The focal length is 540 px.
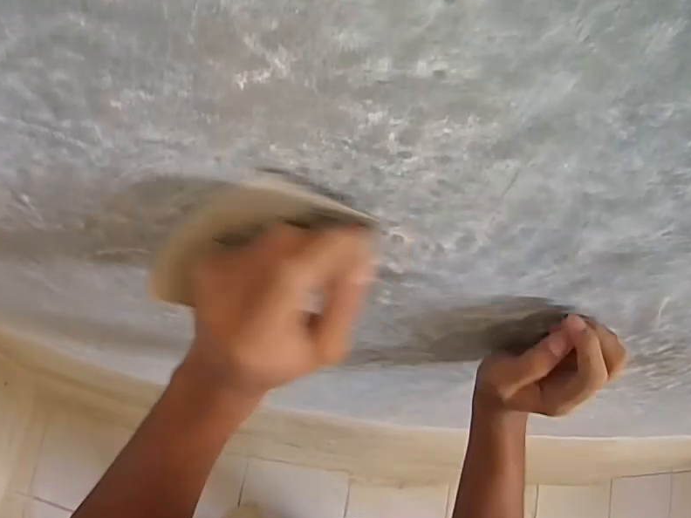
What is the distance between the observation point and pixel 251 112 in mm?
207

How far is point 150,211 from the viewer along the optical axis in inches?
11.49

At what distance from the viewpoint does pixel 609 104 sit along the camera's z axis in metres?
0.17

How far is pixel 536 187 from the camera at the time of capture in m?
0.22

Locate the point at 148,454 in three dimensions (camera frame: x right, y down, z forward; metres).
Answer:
(-0.123, 0.131, 0.316)

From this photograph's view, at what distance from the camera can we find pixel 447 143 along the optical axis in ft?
0.68

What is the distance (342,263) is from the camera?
0.24 metres

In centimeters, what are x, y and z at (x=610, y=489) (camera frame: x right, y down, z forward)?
(90.0, 79.8, 153.3)

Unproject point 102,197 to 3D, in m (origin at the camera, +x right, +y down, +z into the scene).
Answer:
(-0.142, -0.034, 0.291)

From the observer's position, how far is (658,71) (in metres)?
0.15

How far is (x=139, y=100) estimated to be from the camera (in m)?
0.21

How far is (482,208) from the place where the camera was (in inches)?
9.66
